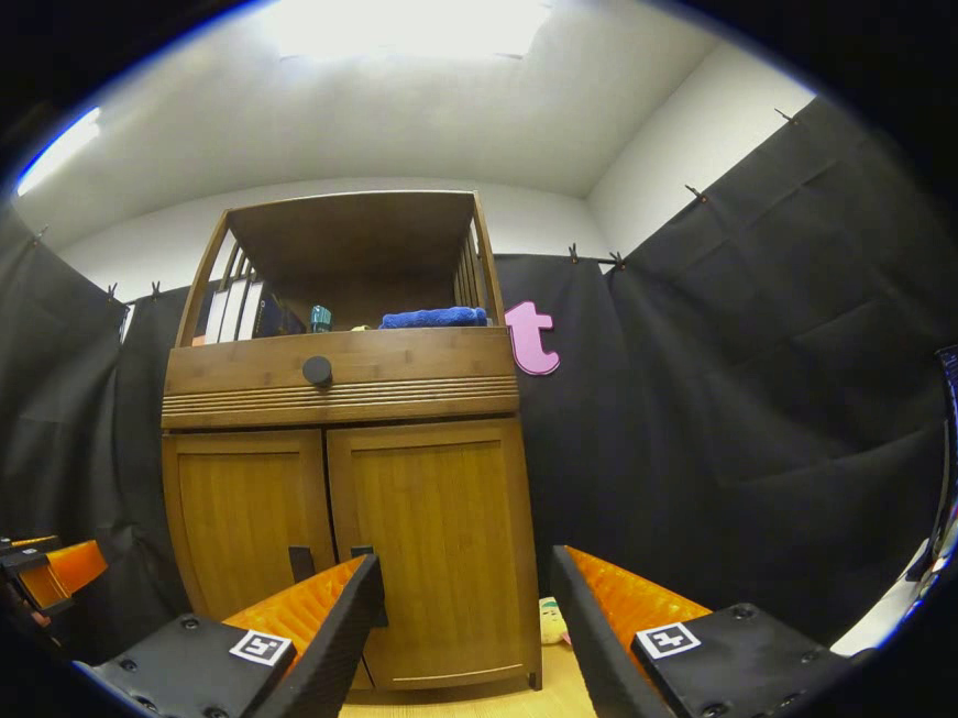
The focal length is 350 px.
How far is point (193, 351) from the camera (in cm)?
45.7
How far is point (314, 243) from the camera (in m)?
0.761
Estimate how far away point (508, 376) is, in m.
0.524
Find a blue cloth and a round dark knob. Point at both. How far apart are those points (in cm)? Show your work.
Blue cloth: pixel (450, 317), depth: about 57.2 cm
Round dark knob: pixel (318, 366), depth: about 45.5 cm
Difference across the image: about 21.0 cm
Depth difference = 57.2 - 45.5 = 11.7 cm
Straight-line distance = sqrt(difference across the image^2 + depth difference^2) = sqrt(21.0^2 + 11.7^2) = 24.0 cm
